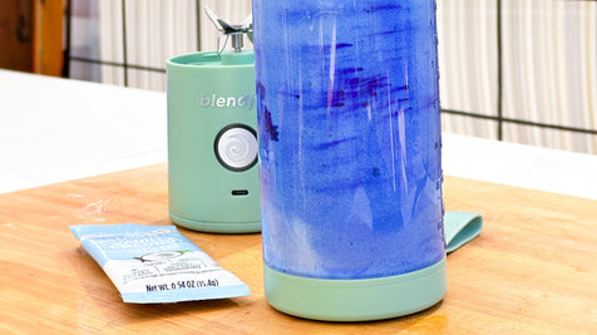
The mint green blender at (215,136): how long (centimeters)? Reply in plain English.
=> In real life, the mint green blender at (215,136) is about 11.0 cm long.
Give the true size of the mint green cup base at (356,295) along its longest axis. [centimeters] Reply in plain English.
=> In real life, the mint green cup base at (356,295) is about 7.5 cm long.
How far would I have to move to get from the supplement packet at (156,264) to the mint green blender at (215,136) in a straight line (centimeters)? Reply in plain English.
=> The supplement packet at (156,264) and the mint green blender at (215,136) sit about 9.5 cm from each other.
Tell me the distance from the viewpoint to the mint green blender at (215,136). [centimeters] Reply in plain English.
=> The camera is separated from the mint green blender at (215,136) by 81.2 cm.
